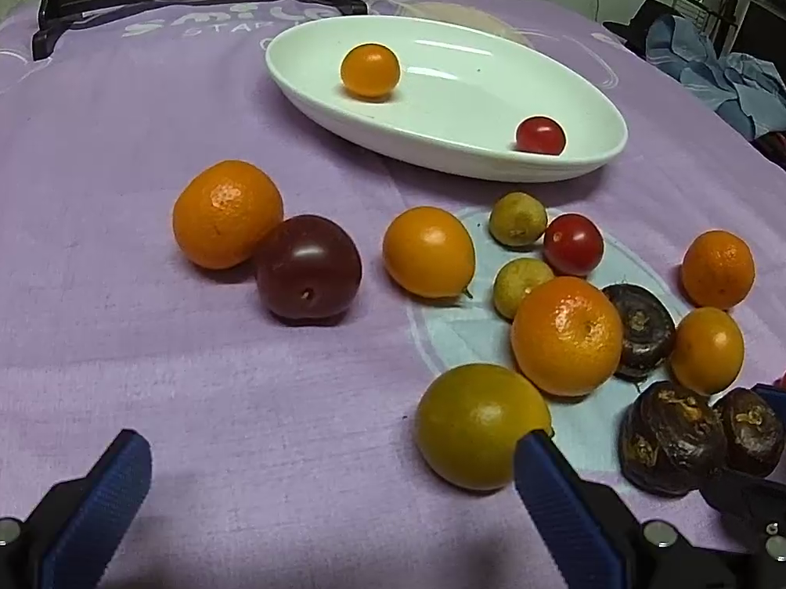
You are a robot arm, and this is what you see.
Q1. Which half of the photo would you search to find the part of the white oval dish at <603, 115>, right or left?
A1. Right

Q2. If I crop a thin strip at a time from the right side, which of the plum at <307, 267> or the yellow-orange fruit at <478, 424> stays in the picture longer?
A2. The plum

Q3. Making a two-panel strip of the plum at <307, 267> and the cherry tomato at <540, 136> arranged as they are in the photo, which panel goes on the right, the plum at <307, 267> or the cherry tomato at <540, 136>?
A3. The cherry tomato

